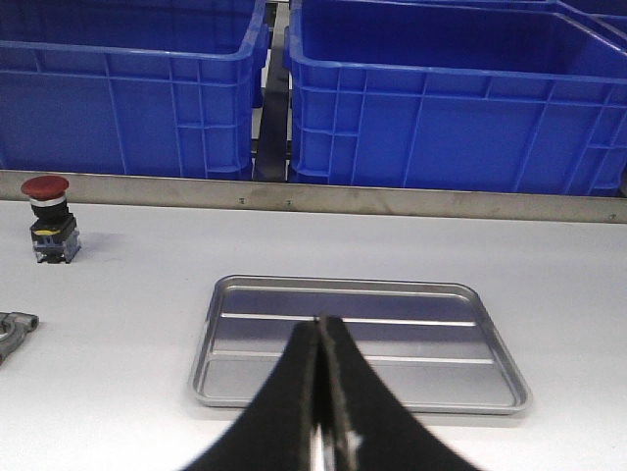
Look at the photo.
- Next, the distance between pixel (21,268) and the grey metal tray at (258,296).
[A] 0.225 m
[B] 0.444 m
- A
- How far back from the lens is the grey metal tray at (258,296)?
[A] 0.693 m
[B] 0.432 m
[C] 0.167 m
[D] 0.269 m
- B
- In terms of depth, which comes first from the camera: pixel (20,21) or pixel (342,250)?
[A] pixel (342,250)
[B] pixel (20,21)
- A
